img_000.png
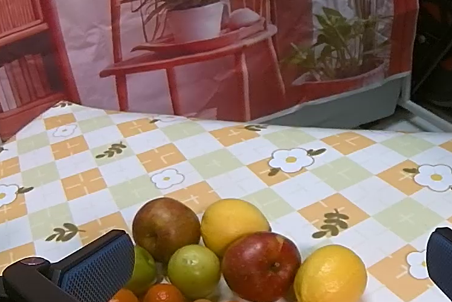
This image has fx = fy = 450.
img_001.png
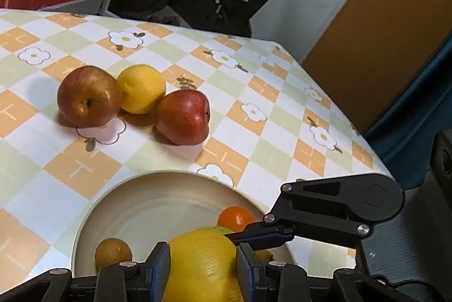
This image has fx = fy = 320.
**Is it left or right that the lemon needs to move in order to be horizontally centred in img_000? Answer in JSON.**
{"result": "left"}

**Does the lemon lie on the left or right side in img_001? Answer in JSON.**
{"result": "left"}

